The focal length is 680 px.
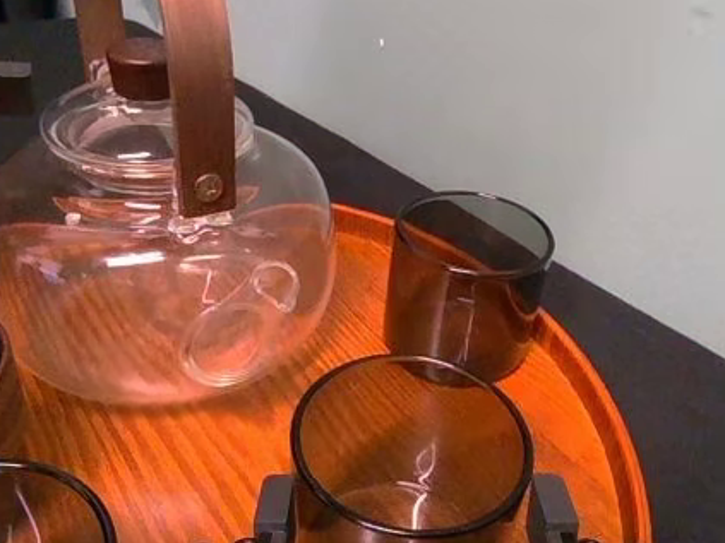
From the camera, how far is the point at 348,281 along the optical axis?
34.1cm

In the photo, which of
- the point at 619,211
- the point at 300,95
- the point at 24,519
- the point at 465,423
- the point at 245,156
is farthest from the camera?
the point at 300,95

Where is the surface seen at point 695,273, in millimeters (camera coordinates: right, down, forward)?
(162, 1, 321)

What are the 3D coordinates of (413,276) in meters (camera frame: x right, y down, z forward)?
(0.021, 0.002, 0.271)

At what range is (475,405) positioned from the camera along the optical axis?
0.20 meters

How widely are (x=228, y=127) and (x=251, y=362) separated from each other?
0.09m

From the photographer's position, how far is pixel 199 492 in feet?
0.75

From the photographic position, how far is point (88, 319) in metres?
0.23

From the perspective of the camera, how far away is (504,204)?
291 millimetres

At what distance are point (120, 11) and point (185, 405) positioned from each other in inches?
6.50

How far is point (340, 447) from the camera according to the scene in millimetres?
211

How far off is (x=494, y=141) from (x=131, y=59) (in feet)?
0.74

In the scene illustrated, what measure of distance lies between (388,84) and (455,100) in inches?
2.37

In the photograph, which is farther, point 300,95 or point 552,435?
point 300,95

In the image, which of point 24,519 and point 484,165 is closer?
point 24,519

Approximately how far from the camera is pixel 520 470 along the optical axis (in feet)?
0.58

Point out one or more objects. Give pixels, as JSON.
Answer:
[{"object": "glass", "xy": [413, 483]}]

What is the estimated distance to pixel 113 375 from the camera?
237mm
